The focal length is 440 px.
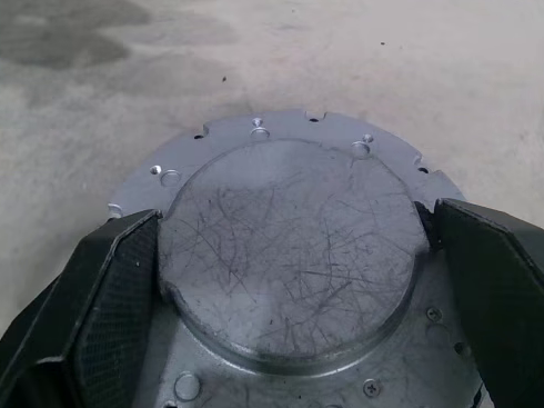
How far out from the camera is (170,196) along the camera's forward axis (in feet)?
0.356

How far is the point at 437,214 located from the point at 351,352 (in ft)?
0.129

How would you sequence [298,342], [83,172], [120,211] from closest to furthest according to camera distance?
[298,342], [120,211], [83,172]

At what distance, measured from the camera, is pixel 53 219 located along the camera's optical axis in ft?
0.485

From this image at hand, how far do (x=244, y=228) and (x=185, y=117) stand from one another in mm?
89

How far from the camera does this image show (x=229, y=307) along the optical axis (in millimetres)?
85

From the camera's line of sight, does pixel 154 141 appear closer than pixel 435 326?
No

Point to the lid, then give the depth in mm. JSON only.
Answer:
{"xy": [293, 248], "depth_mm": 93}

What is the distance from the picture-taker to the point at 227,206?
0.101 metres

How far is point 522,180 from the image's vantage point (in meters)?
0.146

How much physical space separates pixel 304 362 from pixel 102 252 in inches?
1.59

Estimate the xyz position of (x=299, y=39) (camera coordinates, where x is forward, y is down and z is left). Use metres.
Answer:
(0.194, -0.074, -0.012)

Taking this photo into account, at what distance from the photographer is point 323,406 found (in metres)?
0.079

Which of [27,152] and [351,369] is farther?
[27,152]

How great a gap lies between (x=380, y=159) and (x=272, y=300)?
52 millimetres

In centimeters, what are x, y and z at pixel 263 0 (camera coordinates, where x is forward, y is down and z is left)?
(21.4, -10.2, 0.4)

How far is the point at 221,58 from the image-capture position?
191 mm

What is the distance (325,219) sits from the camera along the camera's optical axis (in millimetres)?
98
